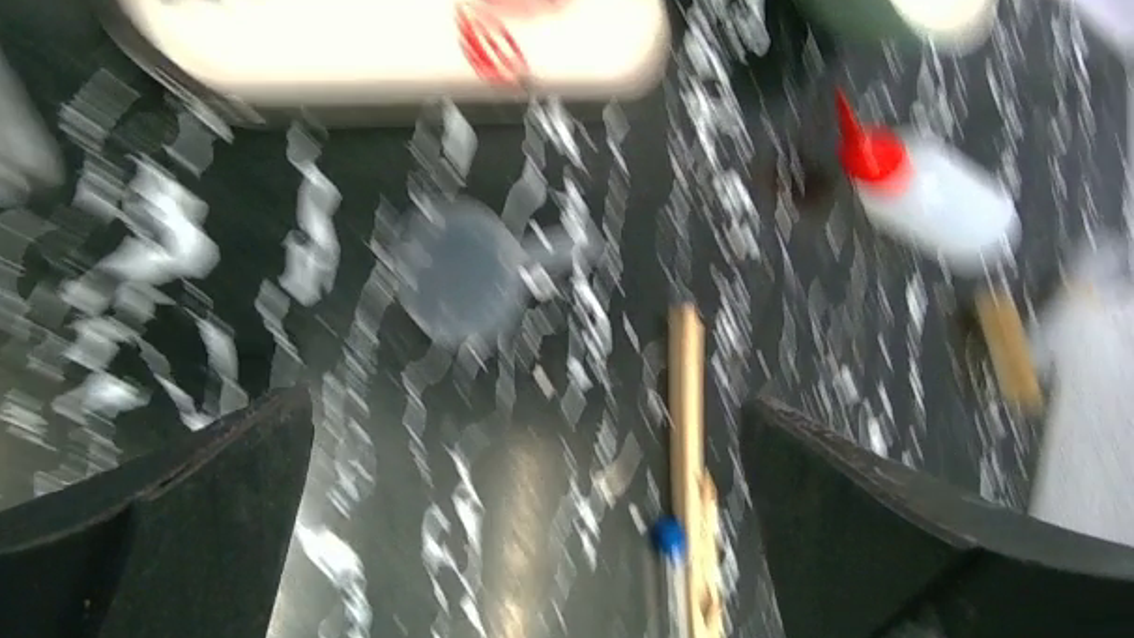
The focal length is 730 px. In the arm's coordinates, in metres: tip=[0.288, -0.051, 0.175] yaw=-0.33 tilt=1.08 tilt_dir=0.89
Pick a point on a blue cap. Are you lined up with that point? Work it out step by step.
Blue cap: pixel (667, 534)
Going straight down, the gripper lands at: (304, 397)
Error right in the picture ≈ 0.185 m
Error up in the picture ≈ -0.069 m
Picture right, in the arm's axes = (cos(yaw), sin(yaw)) = (cos(-0.33), sin(-0.33)) = (0.946, -0.324)
Picture up, in the arm's axes = (-sin(yaw), cos(yaw)) = (0.324, 0.946)
Move = error right · picture right + error up · picture up = 0.185 · (0.946, -0.324) + (-0.069) · (0.324, 0.946) = (0.153, -0.125) m
Goal = tip + move = (0.288, -0.051) + (0.153, -0.125) = (0.441, -0.176) m
Distance to move = √(0.153² + (-0.125)²) = 0.198 m
Lined up (within 0.02 m)? 0.198 ≥ 0.02, so no
